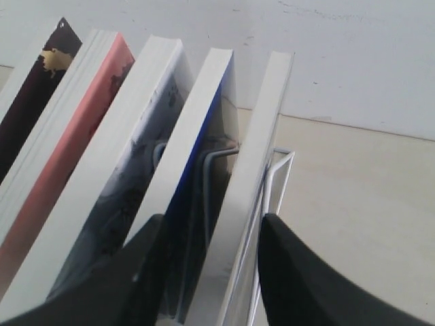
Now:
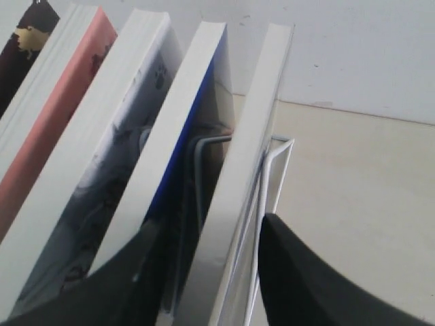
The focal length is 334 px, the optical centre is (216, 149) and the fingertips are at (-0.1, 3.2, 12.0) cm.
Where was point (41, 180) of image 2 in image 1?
[69, 187]
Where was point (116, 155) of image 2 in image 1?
[133, 167]
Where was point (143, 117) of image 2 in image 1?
[157, 133]
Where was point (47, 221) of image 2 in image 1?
[74, 226]
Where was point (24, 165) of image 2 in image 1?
[51, 175]
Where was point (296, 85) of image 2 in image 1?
[296, 100]
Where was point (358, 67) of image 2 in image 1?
[355, 85]
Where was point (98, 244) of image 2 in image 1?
[114, 249]
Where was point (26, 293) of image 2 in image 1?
[53, 292]
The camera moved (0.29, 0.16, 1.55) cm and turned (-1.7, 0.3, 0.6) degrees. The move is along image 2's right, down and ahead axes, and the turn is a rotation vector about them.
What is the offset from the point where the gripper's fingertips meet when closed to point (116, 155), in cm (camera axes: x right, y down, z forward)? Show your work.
Match in image 1: (133, 167)
Lens distortion: small
Corrected for the turn = (133, 167) rotated by (1.7, -0.3, -0.6) degrees = (131, 158)
Shift in x = 131 - 116 = 15 px
Pixels from centre = 131 - 216 = -85 px
Depth = (focal length · move right - pixels from centre · move ahead) / shift = (334 · 0.29 - (-85) · 1.55) / 15 = (96.86 - (-131.75)) / 15 = 228.61 / 15 = 15.2 cm
Right of the camera = (x - centre x) · depth / focal length = (116 - 216) · 15.2 / 334 = -4.6 cm
Down from the camera = (y - centre y) · depth / focal length = (155 - 149) · 15.2 / 334 = 0.3 cm
Offset = (right, down, depth) - fingertips = (-4.6, 0.3, 15.2) - (-0.1, 3.2, 12.0) = (-4.5, -2.9, 3.2) cm
Between the fingers? no
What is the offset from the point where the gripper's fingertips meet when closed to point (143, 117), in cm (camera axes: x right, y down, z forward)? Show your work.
Match in image 1: (157, 133)
Lens distortion: small
Corrected for the turn = (157, 133) rotated by (1.7, -0.3, -0.6) degrees = (155, 124)
Shift in x = 155 - 143 = 12 px
Pixels from centre = 155 - 216 = -61 px
Depth = (focal length · move right - pixels from centre · move ahead) / shift = (334 · 0.29 - (-61) · 1.55) / 12 = (96.86 - (-94.55)) / 12 = 191.41 / 12 = 16.0 cm
Right of the camera = (x - centre x) · depth / focal length = (143 - 216) · 16.0 / 334 = -3.5 cm
Down from the camera = (y - centre y) · depth / focal length = (117 - 149) · 16.0 / 334 = -1.5 cm
Offset = (right, down, depth) - fingertips = (-3.5, -1.5, 16.0) - (-0.1, 3.2, 12.0) = (-3.4, -4.7, 4.0) cm
Between the fingers? no
